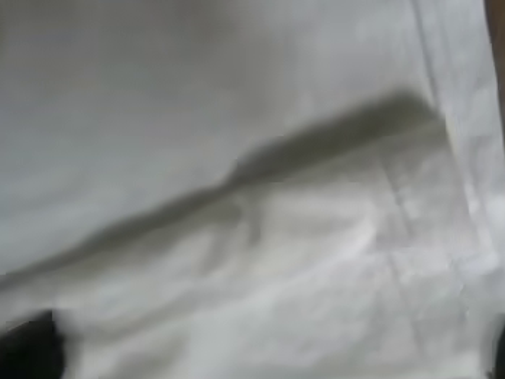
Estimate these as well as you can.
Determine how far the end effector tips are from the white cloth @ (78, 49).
125 millimeters
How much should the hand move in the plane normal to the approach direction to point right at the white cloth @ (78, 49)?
left by 72 millimeters, up by 39 millimeters
